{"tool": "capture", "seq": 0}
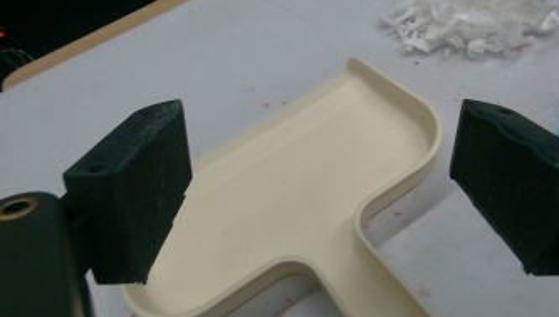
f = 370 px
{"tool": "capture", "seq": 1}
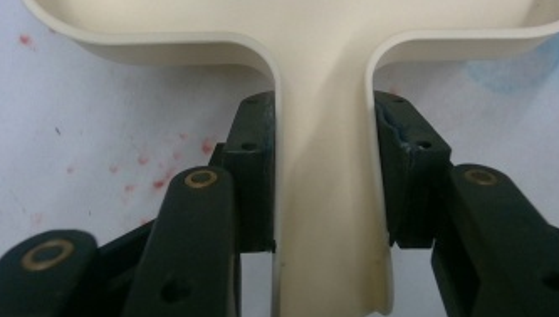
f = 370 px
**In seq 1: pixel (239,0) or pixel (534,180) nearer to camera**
pixel (239,0)

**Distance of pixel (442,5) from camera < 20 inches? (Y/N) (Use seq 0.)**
Y

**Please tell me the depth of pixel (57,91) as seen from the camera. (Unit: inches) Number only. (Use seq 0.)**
13.6

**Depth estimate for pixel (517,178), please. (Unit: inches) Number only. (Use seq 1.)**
5.6

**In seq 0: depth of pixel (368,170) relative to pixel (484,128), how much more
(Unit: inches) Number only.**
4.2

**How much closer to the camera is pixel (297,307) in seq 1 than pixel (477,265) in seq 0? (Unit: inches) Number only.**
2.3

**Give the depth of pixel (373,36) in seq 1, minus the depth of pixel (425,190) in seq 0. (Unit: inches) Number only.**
-2.8

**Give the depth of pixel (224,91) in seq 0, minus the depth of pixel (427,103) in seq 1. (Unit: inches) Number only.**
5.4

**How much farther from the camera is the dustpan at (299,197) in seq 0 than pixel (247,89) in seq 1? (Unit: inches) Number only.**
2.0

